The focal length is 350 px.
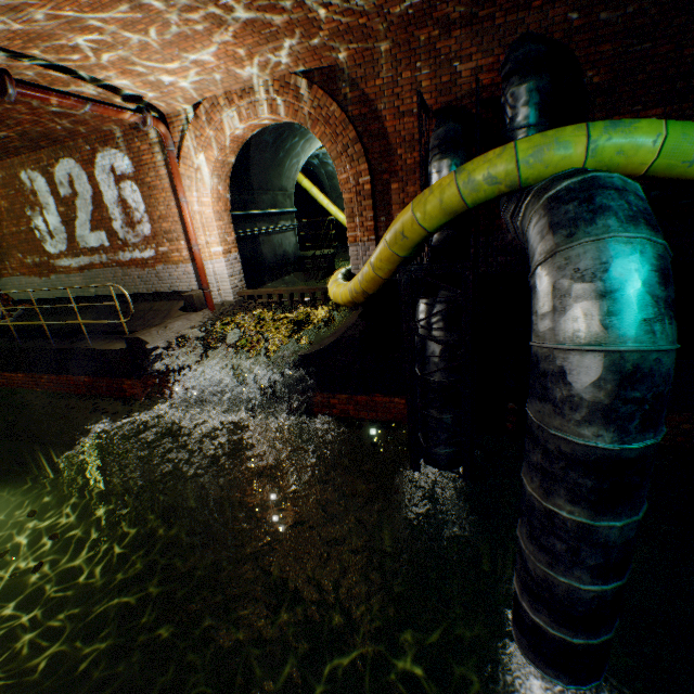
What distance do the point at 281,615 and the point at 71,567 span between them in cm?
557

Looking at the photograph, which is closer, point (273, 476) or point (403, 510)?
point (403, 510)

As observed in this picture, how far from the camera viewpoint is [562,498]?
1938 mm

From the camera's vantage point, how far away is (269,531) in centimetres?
762

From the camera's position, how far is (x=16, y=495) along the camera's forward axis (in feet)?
34.2

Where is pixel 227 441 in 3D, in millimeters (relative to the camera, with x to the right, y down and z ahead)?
(-2594, 2054, 7512)

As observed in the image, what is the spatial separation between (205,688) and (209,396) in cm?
489

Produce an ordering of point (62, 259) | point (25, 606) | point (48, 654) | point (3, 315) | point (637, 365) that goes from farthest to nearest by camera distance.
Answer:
point (3, 315), point (62, 259), point (25, 606), point (48, 654), point (637, 365)

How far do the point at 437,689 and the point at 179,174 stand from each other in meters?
10.6

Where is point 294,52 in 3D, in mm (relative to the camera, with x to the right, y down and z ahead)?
(-860, -4816, 5676)

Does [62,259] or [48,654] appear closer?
[48,654]

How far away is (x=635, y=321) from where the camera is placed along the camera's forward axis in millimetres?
1575

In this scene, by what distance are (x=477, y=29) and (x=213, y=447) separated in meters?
8.77

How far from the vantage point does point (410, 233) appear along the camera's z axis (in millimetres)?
3693

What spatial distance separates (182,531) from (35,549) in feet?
13.6

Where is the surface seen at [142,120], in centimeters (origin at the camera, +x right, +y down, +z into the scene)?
(-395, -437, 670)

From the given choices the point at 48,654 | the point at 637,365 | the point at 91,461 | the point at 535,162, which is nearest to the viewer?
the point at 637,365

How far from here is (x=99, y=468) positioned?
9.34m

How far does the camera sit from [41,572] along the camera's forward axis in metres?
8.29

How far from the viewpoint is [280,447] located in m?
7.06

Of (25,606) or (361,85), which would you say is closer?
(361,85)

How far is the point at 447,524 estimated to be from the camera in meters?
4.69

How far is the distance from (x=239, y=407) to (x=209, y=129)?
5672mm
